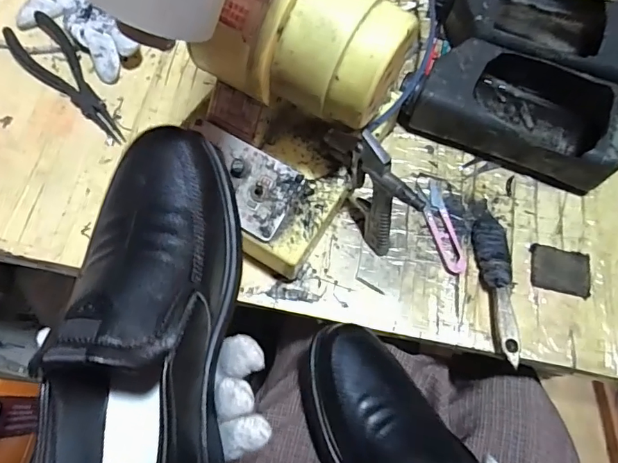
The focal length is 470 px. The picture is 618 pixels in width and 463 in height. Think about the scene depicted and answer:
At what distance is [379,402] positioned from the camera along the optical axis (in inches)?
14.76

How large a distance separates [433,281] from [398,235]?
0.056 metres

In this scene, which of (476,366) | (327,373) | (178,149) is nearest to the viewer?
(178,149)

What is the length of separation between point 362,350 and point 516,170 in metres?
0.278

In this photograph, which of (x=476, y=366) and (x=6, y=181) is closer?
(x=6, y=181)

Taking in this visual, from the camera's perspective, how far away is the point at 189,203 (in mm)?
275

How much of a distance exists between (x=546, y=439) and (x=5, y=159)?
60.0 cm

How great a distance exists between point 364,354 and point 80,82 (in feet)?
1.379

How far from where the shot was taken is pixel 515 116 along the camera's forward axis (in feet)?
1.761

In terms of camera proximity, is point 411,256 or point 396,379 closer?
point 396,379

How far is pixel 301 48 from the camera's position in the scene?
31.9cm

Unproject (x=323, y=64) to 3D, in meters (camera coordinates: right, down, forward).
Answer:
(0.010, -0.113, 0.318)

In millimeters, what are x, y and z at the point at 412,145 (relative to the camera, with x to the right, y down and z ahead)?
(115, -96, 524)

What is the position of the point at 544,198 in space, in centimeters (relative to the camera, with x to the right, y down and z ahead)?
(25.1, -3.5, 50.6)

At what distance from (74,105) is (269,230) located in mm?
280

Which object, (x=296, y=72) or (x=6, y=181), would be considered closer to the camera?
(x=296, y=72)

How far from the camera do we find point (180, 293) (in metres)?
0.246

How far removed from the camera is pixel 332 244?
0.470 m

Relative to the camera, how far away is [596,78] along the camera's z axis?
49.2 cm

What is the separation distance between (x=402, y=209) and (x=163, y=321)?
316 millimetres

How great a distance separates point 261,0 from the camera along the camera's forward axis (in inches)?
11.94

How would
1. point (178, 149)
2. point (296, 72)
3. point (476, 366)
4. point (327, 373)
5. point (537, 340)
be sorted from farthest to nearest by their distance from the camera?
point (476, 366) → point (537, 340) → point (327, 373) → point (296, 72) → point (178, 149)

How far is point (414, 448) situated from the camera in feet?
1.127
